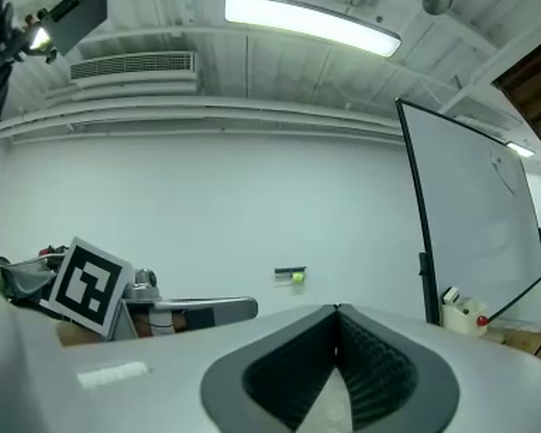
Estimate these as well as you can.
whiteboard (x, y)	(476, 226)
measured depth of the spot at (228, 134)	97 inches.
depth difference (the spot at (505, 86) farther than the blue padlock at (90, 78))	Not in view.
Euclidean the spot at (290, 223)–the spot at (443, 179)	68 inches.
